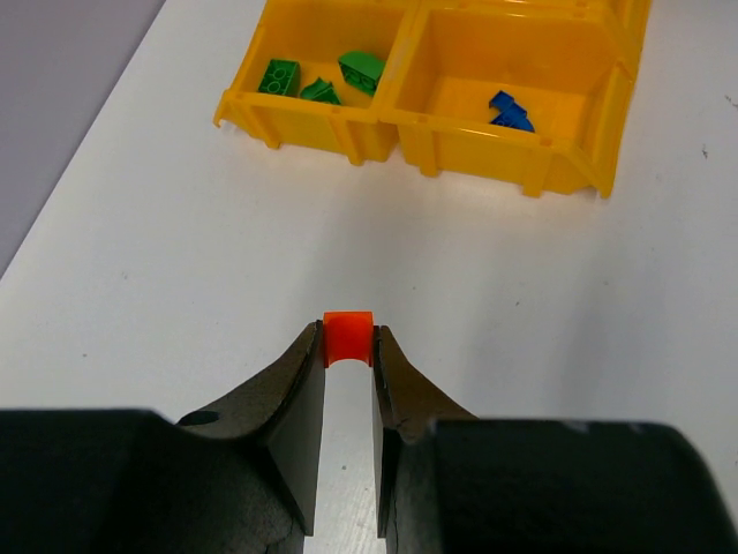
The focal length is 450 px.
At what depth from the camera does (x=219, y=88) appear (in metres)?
0.488

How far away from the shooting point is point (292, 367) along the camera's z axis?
104mm

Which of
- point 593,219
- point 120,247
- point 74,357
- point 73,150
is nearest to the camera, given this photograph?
point 593,219

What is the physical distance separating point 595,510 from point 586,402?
33.4cm

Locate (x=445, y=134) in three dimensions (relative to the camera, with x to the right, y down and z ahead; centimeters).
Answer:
(5.9, -10.9, 33.9)

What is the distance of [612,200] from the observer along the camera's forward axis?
0.363 meters

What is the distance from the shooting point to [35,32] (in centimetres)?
43.7

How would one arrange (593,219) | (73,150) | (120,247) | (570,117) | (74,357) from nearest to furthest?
(593,219), (570,117), (74,357), (120,247), (73,150)

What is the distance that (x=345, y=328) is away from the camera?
0.457ft

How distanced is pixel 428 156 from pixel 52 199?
41.2cm

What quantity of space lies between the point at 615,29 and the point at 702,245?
0.177 m

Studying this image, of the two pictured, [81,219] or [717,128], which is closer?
[717,128]

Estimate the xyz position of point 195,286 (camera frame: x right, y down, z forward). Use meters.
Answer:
(-0.160, 0.007, 0.419)

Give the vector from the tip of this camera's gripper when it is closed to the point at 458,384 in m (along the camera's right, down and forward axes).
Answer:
(0.075, 0.063, 0.196)

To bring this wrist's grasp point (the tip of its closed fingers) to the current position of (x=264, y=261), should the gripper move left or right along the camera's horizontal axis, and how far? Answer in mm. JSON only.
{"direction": "left", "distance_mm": 88}

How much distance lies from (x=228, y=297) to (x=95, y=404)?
155mm

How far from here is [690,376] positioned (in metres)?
0.314

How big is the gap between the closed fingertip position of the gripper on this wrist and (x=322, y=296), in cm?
24.3

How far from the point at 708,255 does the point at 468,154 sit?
19.6 centimetres

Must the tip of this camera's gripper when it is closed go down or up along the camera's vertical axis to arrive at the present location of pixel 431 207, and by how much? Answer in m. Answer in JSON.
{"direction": "up", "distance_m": 0.081}

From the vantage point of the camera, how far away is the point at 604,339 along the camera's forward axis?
0.333m

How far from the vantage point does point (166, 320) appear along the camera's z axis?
41.4 centimetres

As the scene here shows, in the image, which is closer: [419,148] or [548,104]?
[419,148]

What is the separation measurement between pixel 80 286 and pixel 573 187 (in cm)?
46.6

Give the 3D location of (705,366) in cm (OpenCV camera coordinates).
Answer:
(23.8, 6.1, 31.4)

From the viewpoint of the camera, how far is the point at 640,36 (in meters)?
0.365

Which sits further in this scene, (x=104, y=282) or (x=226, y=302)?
(x=104, y=282)
